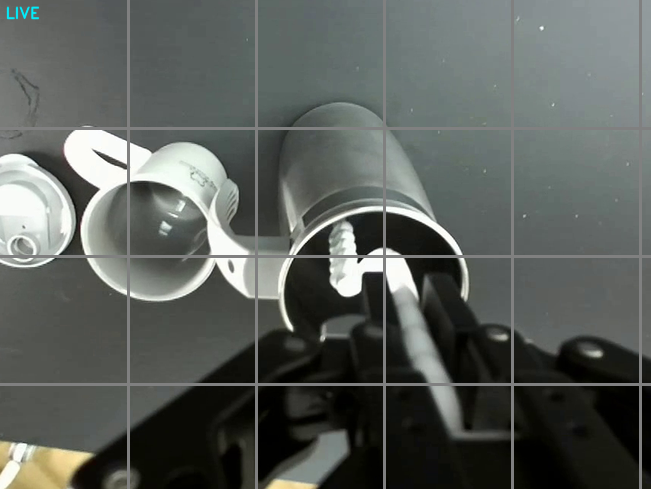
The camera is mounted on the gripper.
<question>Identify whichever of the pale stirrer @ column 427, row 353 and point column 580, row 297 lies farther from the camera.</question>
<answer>point column 580, row 297</answer>
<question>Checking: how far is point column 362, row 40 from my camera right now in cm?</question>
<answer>42.5</answer>
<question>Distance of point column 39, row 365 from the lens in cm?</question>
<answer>52.3</answer>
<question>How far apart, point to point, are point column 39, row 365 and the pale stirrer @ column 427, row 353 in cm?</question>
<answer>49.1</answer>
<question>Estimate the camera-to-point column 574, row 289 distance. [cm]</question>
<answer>52.1</answer>
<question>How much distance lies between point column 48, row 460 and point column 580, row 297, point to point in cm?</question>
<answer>145.9</answer>
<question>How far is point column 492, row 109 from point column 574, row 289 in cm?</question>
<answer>19.1</answer>
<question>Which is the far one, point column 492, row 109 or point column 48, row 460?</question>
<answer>point column 48, row 460</answer>
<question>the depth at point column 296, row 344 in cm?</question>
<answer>11.9</answer>
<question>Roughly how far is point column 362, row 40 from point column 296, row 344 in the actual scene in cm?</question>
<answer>35.4</answer>
